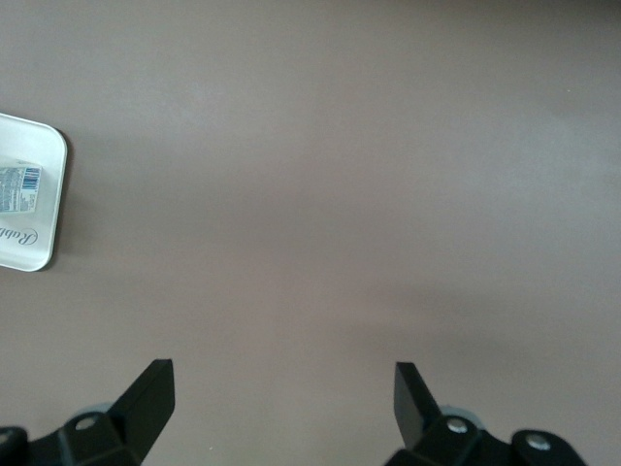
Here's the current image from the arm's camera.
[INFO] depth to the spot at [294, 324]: 59 centimetres
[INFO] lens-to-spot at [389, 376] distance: 60 centimetres
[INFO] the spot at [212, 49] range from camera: 53 centimetres
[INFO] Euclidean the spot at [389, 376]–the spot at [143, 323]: 40 centimetres
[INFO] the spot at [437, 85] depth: 53 centimetres
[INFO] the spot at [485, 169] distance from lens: 55 centimetres
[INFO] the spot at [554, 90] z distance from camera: 54 centimetres
